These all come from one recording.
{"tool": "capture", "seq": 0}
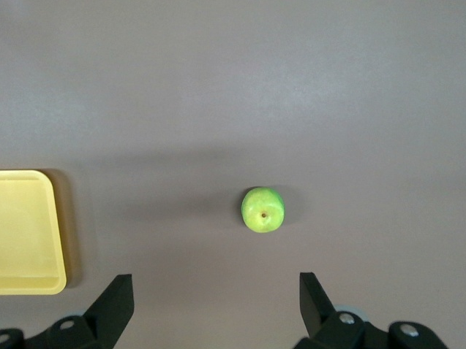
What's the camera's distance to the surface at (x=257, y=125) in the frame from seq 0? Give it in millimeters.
528 mm

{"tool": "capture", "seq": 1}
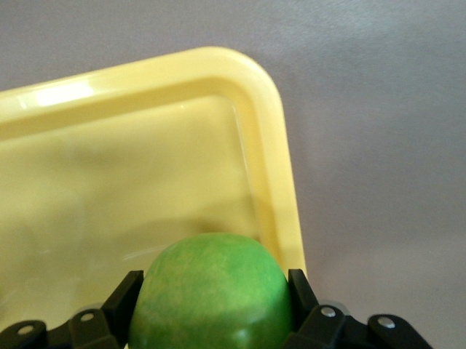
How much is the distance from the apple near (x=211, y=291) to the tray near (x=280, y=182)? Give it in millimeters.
71 mm

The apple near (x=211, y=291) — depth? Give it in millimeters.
116 mm

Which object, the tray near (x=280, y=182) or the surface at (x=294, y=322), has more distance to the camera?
the tray near (x=280, y=182)

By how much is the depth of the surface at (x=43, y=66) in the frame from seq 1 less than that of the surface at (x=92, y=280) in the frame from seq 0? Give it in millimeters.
442 mm

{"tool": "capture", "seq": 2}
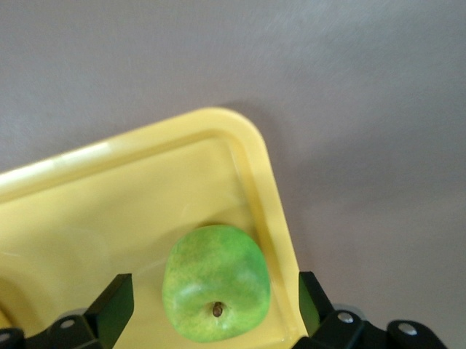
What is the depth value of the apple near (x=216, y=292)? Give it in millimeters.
178 mm

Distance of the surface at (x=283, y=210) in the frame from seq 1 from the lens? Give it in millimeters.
165 mm

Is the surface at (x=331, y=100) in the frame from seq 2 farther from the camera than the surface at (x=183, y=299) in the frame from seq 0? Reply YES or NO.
NO

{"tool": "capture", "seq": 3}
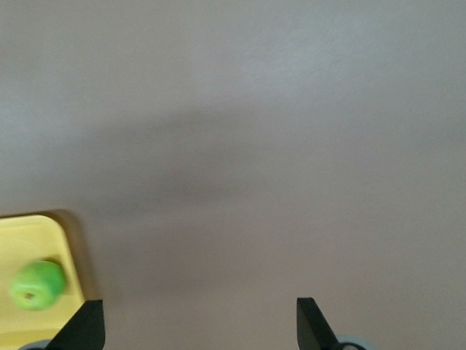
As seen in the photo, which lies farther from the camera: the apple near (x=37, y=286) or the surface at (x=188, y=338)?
the surface at (x=188, y=338)

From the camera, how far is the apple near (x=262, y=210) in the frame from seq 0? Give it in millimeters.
493 mm

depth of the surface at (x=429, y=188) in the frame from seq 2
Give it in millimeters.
240 mm

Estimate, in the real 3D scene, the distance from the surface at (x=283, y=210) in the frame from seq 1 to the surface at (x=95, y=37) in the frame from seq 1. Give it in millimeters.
149 mm

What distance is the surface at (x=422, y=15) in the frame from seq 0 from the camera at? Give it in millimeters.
478 mm

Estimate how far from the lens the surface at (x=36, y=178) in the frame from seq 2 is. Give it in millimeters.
197 mm

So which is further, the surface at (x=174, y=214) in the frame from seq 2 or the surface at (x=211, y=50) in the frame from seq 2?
the surface at (x=174, y=214) in the frame from seq 2

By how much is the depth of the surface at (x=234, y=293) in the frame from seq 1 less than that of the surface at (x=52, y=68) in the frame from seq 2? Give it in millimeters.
85 mm

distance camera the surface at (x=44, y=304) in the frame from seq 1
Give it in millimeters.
212 mm

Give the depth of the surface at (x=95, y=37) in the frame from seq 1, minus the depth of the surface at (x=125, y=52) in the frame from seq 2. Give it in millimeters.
-39 mm

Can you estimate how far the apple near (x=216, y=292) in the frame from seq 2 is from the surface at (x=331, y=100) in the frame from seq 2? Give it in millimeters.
162 mm

